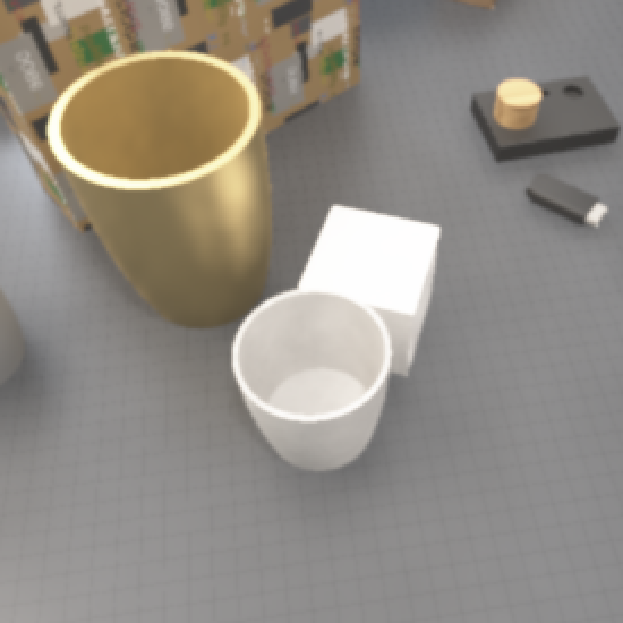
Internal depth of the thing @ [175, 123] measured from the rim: 0.099 meters
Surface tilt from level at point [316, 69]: 90 degrees
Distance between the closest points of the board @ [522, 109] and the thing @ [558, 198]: 0.021 meters
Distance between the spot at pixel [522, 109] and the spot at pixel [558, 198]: 0.057 meters
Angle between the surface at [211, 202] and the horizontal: 89 degrees
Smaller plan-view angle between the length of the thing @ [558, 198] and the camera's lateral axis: 39 degrees
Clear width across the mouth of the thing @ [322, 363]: 0.056 meters
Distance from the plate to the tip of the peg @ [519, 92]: 0.015 meters
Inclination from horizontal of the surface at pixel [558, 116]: 0 degrees
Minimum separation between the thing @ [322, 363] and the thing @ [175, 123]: 0.032 meters
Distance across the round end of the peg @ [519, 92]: 0.024 meters
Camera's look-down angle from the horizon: 53 degrees
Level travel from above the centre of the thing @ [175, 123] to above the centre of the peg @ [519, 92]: 0.202 meters
